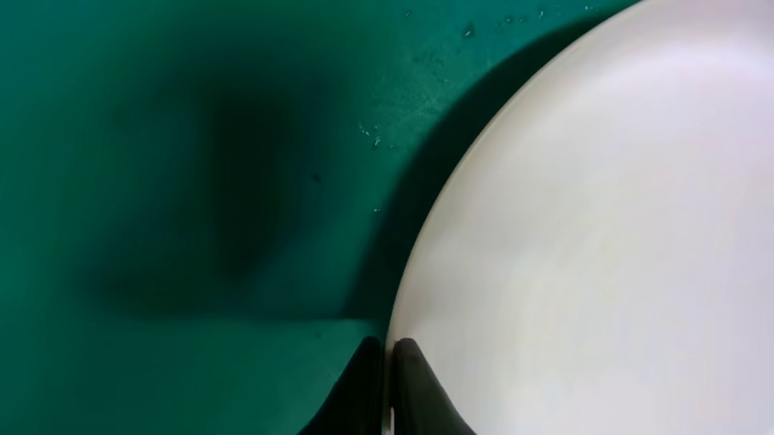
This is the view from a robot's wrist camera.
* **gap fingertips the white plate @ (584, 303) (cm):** 6.7
